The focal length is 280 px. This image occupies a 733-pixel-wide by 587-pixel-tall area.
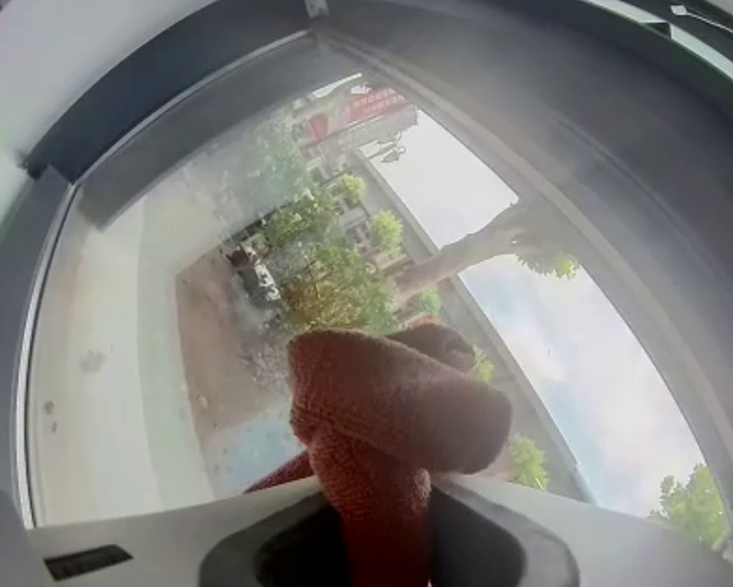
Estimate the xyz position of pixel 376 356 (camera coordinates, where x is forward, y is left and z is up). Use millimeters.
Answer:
(78, -3, -17)

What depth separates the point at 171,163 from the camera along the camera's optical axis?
1.775 ft

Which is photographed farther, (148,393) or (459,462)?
(148,393)

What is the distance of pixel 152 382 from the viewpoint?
0.548 m

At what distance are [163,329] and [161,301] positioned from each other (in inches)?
3.64

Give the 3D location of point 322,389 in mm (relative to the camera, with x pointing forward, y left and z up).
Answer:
(73, 12, -25)

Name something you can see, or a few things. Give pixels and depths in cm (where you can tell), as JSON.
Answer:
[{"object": "window glass", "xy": [156, 322]}, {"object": "cloth", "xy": [393, 410], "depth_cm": 7.0}]

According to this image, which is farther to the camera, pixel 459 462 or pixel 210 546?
pixel 459 462

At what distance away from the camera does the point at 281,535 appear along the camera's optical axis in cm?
5.4

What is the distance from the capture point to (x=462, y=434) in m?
0.073

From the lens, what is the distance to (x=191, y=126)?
49.7cm

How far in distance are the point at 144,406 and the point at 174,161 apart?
0.521 meters

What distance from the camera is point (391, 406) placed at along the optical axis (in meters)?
0.070

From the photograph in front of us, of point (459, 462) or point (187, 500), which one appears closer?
point (459, 462)

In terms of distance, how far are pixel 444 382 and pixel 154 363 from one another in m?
0.742

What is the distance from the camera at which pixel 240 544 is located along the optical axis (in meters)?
0.048

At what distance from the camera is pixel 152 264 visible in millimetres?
744

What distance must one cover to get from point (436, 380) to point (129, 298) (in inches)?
31.83
